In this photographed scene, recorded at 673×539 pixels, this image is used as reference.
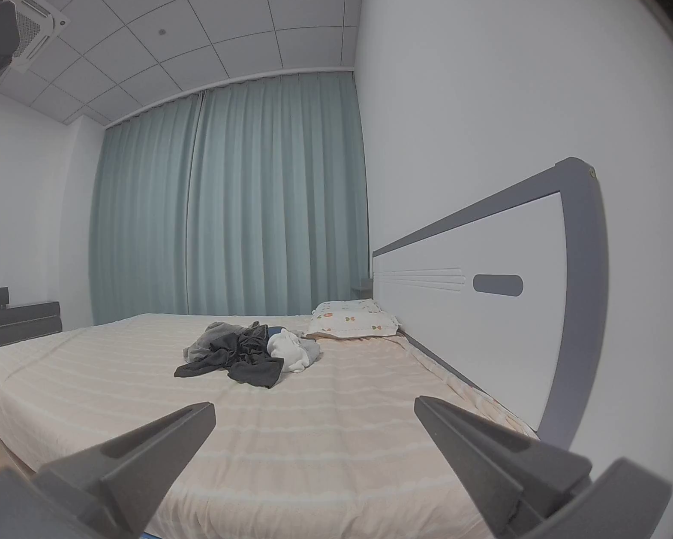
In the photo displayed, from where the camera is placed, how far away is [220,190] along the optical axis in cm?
187.8

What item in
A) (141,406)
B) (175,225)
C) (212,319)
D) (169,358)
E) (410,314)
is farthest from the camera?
(175,225)

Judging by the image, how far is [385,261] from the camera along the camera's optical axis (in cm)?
132.5

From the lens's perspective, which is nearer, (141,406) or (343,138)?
(141,406)

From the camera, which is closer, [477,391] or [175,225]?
[477,391]

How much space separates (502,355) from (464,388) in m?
0.14

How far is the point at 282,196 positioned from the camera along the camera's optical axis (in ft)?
6.26

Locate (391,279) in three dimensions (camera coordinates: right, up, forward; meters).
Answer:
(0.298, -0.050, 1.202)

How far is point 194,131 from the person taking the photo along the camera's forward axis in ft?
6.17

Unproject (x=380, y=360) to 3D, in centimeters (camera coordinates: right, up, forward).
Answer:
(15.4, -30.3, 71.0)

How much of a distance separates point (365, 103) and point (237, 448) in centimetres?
229.1

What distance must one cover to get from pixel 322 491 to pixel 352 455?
8.5cm

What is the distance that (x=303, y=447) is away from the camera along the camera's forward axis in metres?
0.30

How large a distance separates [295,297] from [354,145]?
151.5 centimetres

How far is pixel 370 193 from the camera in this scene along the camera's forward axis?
1804 millimetres

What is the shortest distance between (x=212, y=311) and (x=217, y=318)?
0.48 metres

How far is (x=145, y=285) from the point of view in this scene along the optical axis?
1791mm

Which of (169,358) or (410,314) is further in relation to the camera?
(410,314)

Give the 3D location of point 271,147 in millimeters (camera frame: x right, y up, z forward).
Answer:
(-583, 1170, 1927)

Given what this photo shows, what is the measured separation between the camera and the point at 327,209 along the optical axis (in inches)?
77.06

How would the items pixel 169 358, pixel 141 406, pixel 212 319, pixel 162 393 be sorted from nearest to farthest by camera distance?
pixel 141 406 → pixel 162 393 → pixel 169 358 → pixel 212 319

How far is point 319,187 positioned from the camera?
1947 millimetres

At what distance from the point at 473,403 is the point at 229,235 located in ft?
6.69
